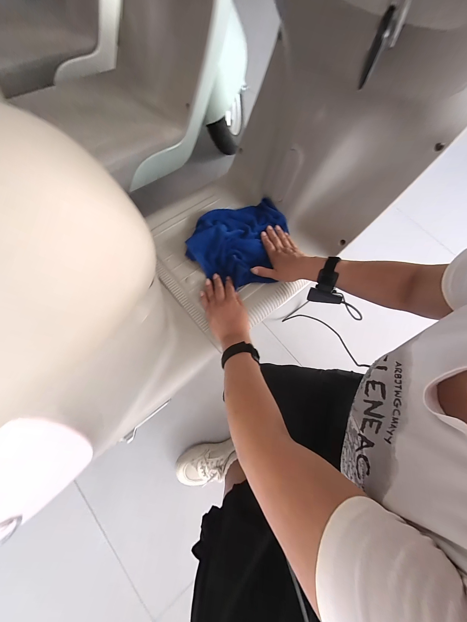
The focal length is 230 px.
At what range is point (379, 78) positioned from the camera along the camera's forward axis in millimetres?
279

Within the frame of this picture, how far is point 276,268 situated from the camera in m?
0.518

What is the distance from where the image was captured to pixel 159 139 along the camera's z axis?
2.340 feet

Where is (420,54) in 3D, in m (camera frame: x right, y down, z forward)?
(0.213, -0.292, 0.257)

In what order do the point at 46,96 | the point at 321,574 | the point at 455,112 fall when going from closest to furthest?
1. the point at 321,574
2. the point at 455,112
3. the point at 46,96

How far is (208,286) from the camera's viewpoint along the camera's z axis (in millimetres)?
504

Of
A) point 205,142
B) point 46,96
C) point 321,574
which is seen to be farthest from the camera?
point 205,142

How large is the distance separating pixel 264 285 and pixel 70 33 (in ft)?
4.245

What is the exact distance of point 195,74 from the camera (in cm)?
72.1

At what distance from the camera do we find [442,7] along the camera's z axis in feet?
0.750

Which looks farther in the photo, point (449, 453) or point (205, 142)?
point (205, 142)

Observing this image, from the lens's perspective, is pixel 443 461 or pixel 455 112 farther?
pixel 455 112

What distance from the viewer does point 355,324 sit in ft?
2.040

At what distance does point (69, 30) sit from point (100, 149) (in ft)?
2.140

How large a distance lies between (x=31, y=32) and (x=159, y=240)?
1.239m

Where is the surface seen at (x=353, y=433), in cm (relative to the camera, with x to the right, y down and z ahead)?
(14.2, 14.5, 26.8)

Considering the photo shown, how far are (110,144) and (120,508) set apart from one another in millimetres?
1120

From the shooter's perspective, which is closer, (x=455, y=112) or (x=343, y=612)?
(x=343, y=612)

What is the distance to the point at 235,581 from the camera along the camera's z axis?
0.347 metres

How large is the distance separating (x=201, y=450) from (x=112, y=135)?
1.003 meters

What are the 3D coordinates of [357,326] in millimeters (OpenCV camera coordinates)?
(340, 43, 619)

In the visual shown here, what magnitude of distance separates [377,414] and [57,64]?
4.945 ft

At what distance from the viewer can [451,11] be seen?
0.752ft
